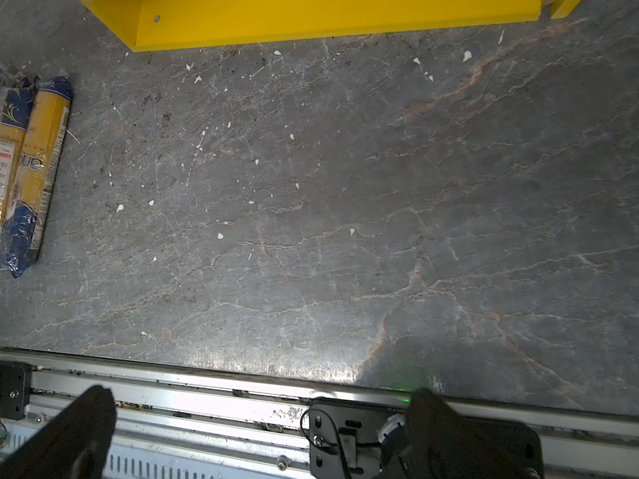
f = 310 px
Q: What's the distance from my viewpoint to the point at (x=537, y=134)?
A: approximately 33.5cm
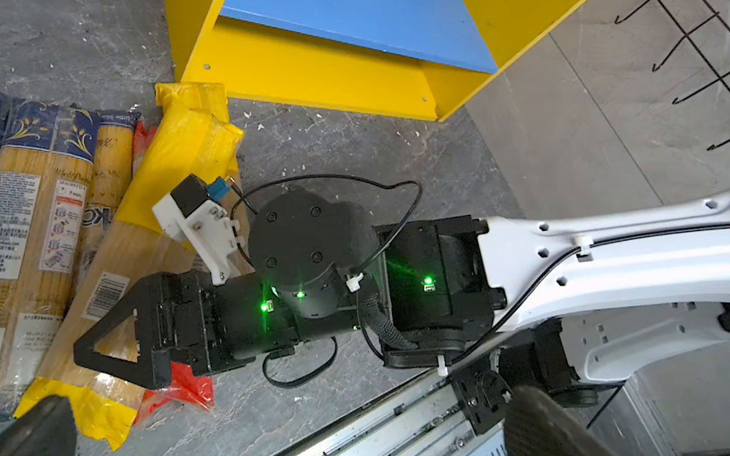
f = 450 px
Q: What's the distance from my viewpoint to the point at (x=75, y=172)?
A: approximately 38.3cm
